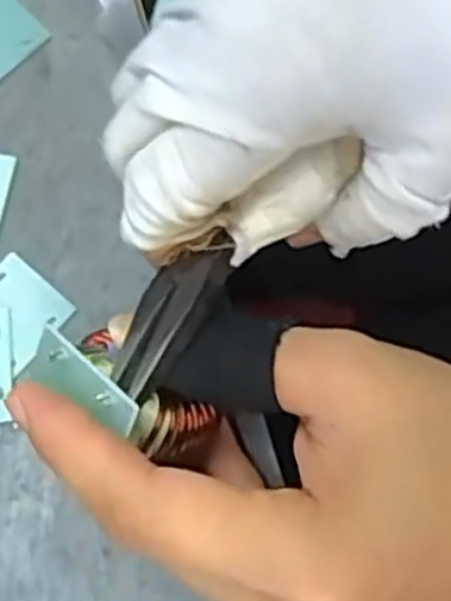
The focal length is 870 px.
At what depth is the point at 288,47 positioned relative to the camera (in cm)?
18.7

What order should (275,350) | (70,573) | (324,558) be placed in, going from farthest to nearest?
(70,573) → (275,350) → (324,558)

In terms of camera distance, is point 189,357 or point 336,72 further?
point 189,357

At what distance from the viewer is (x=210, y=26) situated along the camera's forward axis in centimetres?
20.1

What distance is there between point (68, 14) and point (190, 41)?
0.112m

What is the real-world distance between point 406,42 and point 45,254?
0.462 ft

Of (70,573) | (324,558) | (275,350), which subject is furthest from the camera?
(70,573)

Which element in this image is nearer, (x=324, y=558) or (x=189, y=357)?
(x=324, y=558)

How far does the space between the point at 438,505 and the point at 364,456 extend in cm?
1.9

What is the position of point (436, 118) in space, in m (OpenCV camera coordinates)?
(0.048, -0.041, 0.196)

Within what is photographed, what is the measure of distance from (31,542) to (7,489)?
0.016 meters

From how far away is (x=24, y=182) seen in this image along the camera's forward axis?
28.3 centimetres

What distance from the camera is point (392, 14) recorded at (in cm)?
18.4

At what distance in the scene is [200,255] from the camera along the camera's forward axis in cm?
21.7

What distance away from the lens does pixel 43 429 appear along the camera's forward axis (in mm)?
205

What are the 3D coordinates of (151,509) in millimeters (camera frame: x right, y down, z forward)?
(-16, 44, 193)

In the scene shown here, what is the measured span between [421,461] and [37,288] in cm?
13.2

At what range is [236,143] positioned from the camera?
0.642 ft

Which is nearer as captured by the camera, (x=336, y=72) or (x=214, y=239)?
(x=336, y=72)

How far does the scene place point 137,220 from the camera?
213mm

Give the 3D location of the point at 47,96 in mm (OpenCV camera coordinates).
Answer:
(-62, -70, 291)

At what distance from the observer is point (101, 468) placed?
0.198 metres
